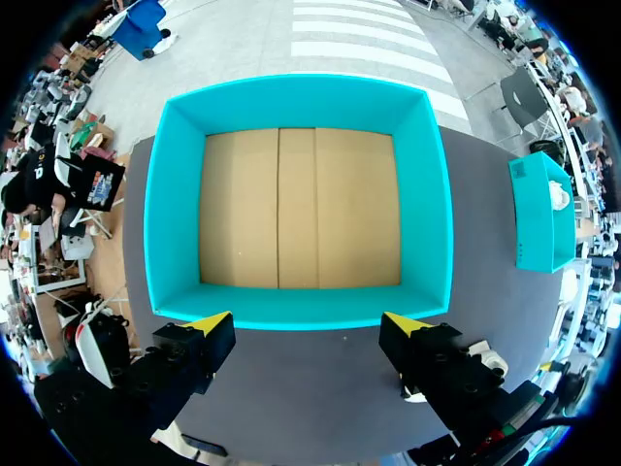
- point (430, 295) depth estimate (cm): 23.4
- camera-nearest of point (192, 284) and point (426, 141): point (426, 141)
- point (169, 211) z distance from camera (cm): 24.2
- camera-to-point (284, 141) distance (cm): 32.9
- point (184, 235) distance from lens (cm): 28.5
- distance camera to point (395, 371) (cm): 34.3
